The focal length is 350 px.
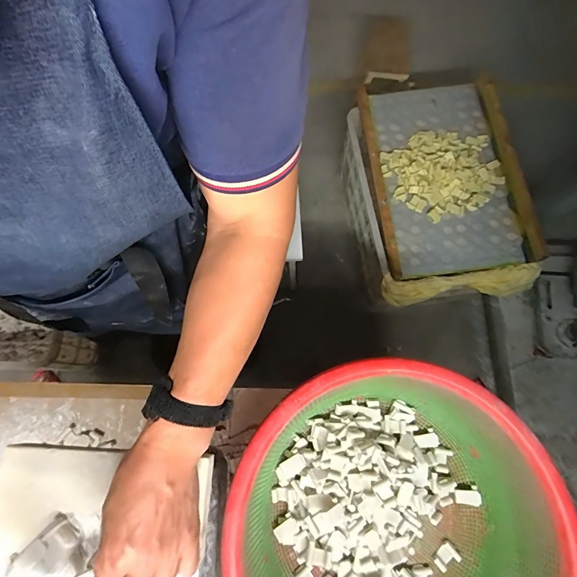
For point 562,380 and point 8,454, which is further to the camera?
point 562,380

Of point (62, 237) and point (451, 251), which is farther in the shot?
point (451, 251)

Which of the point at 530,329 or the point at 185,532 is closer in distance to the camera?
the point at 185,532

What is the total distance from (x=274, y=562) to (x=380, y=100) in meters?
1.273

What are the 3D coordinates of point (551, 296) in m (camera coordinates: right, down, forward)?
(0.847, 0.026, 1.139)

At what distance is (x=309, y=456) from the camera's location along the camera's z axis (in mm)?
562

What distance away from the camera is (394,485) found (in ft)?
1.782

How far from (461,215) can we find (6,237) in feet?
3.424

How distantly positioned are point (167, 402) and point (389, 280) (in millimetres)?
770

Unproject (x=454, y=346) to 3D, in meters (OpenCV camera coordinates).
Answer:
(0.559, 0.197, 1.190)

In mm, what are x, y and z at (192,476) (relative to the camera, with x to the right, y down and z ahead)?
(-88, 172, 323)

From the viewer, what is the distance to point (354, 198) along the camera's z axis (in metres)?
1.220

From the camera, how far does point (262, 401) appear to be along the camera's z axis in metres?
0.633

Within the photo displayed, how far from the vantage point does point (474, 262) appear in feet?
3.185

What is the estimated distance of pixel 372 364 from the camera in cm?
49.0

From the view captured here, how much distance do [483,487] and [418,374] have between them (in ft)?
0.802

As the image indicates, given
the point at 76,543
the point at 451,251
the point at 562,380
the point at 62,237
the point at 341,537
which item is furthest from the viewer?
the point at 562,380

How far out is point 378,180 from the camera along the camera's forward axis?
1.037m

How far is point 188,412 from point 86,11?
0.273 m

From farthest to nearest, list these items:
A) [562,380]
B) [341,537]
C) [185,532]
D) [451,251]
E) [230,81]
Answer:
[562,380]
[451,251]
[341,537]
[185,532]
[230,81]

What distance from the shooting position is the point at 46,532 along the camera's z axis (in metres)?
0.336

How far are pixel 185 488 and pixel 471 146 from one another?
3.806 ft

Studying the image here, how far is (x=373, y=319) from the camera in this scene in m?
1.291
